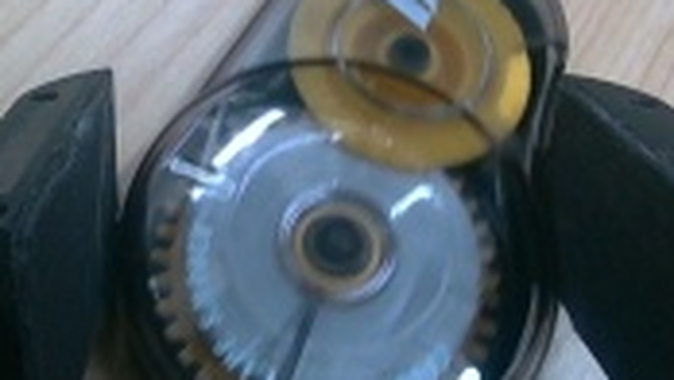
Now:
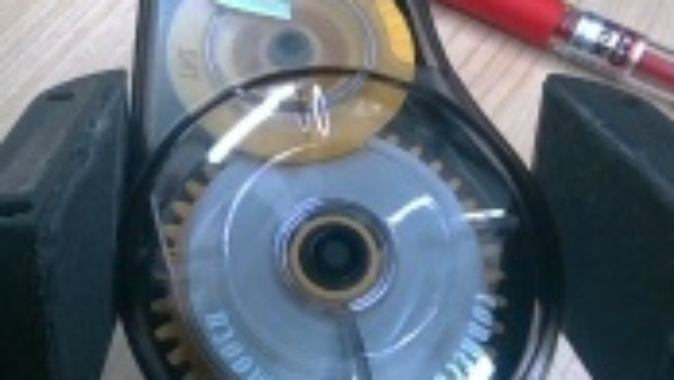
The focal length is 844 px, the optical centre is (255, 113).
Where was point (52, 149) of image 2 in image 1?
on the gripper
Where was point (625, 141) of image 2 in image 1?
on the gripper
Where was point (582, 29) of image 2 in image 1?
out of view
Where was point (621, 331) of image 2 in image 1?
on the gripper
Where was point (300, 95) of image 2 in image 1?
moved
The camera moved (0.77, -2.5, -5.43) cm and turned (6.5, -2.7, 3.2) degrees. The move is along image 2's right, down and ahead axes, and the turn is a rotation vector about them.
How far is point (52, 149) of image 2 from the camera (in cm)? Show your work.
In image 1: it moves with the camera, so can't triangulate
Depth by eye ≈ 8.4 cm
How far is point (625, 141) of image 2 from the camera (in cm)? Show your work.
In image 1: it moves with the camera, so can't triangulate
Depth by eye ≈ 8.5 cm
